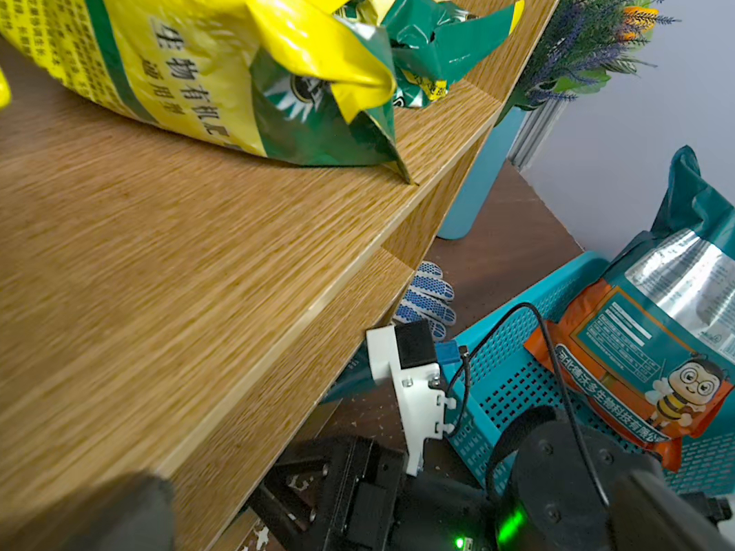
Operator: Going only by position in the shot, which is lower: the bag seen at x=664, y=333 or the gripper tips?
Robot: The gripper tips are lower in the shot.
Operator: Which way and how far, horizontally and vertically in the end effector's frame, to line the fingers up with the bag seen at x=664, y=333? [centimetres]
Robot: The sideways and vertical offset from the gripper's axis to the bag seen at x=664, y=333 is 27.2 centimetres to the right and 19.0 centimetres down.
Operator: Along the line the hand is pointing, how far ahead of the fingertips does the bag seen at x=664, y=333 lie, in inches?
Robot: Approx. 11.7 inches.
